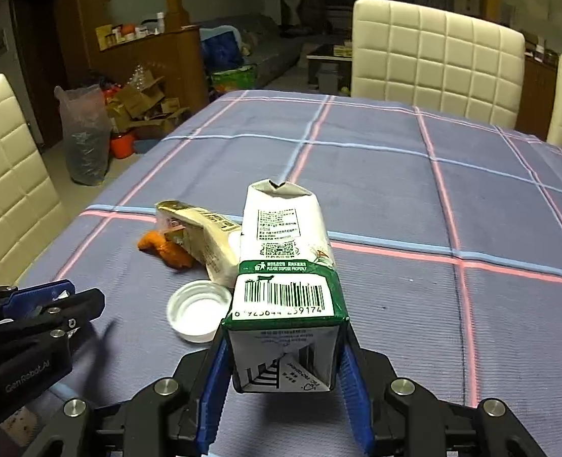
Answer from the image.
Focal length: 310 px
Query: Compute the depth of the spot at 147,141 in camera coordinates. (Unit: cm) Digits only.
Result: 216.7
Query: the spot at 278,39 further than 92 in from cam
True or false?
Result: true
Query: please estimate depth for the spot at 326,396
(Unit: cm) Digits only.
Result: 14.3
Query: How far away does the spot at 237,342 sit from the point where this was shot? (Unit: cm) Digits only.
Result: 9.5
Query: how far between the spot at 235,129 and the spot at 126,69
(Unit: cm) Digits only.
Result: 229.0
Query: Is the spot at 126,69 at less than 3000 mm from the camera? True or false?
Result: true
